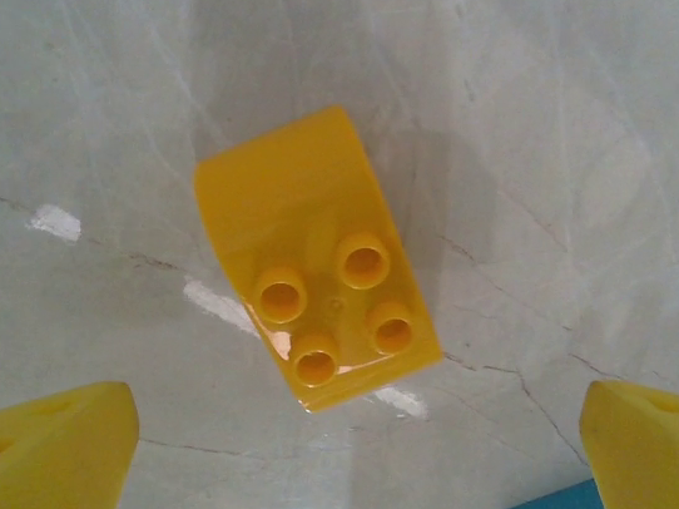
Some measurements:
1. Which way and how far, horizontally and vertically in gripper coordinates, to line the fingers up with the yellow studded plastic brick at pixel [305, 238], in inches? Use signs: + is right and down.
(-0.4, -1.2)
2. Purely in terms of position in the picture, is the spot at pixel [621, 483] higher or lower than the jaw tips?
lower
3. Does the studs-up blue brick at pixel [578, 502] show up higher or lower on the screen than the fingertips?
lower
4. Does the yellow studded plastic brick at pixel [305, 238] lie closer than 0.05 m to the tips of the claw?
yes
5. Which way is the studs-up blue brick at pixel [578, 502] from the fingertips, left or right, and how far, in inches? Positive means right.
+2.6
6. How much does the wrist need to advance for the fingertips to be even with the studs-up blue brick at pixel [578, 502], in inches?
1.0
